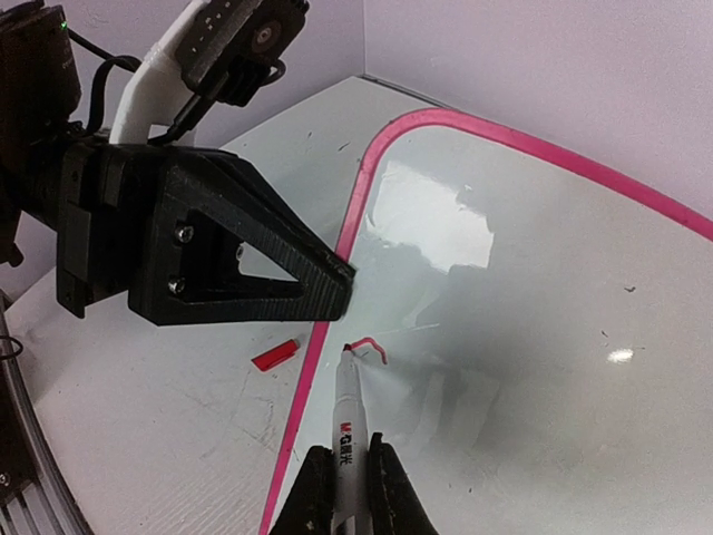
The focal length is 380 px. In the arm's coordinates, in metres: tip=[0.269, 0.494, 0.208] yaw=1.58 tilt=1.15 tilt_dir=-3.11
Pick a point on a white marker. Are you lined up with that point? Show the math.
White marker: at (348, 428)
Going straight down, the gripper lands at: (365, 505)
Error right in the picture ≈ -0.002 m
Error up in the picture ≈ 0.008 m
Picture right, in the arm's axes = (cos(yaw), sin(yaw)) = (cos(1.58), sin(1.58)) = (-0.009, 1.000)
Picture up, in the arm's axes = (-sin(yaw), cos(yaw)) = (-1.000, -0.009)
Move = error right · picture right + error up · picture up = -0.002 · (-0.009, 1.000) + 0.008 · (-1.000, -0.009) = (-0.008, -0.002) m
Target = tip + move = (0.269, 0.494) + (-0.008, -0.002) = (0.261, 0.492) m
Distance to move = √((-0.008)² + (-0.002)²) = 0.008 m
Lined up (within 0.02 m)? 0.008 < 0.02, so yes
